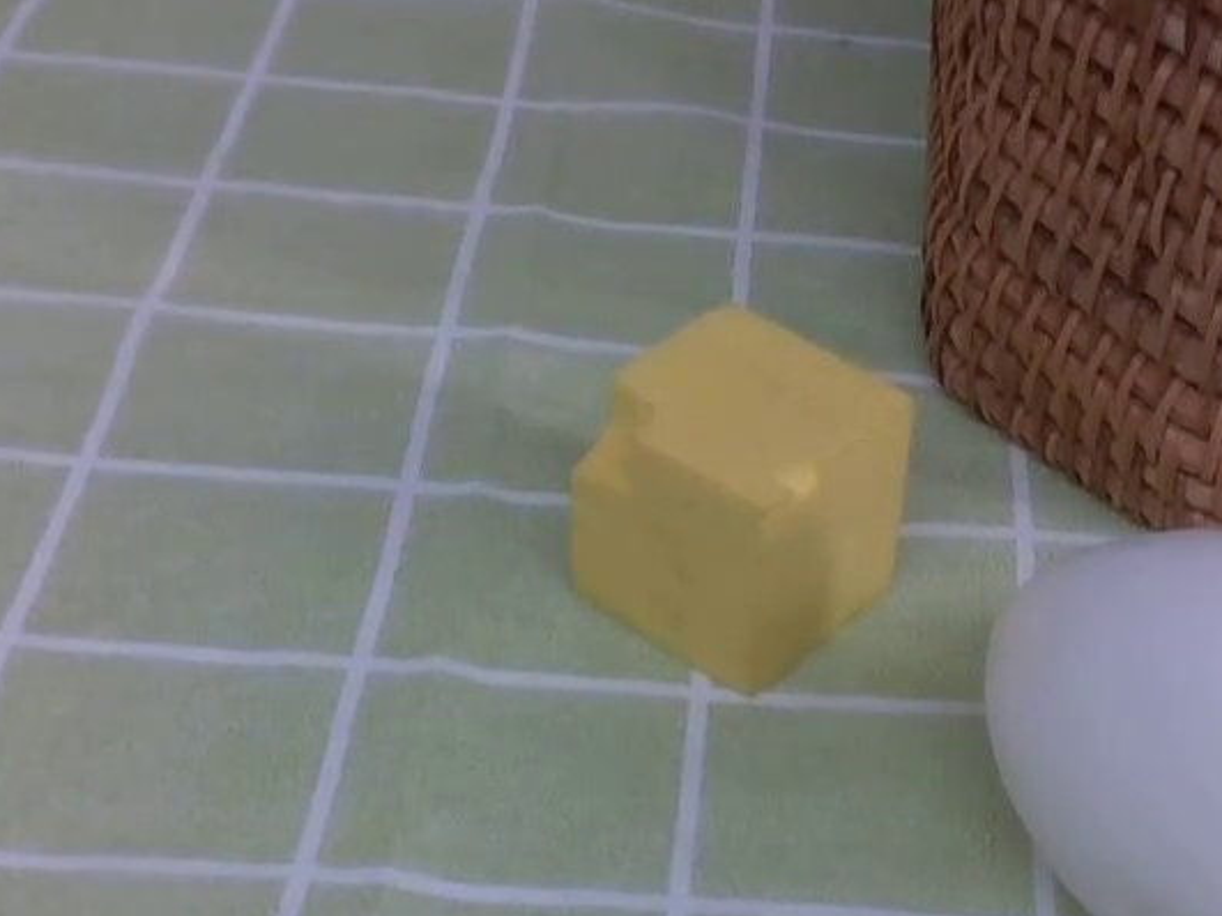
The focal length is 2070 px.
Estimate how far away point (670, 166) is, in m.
0.38
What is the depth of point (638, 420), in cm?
27.4
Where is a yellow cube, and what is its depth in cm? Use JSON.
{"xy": [737, 484], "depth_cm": 26.5}
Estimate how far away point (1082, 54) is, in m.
0.28
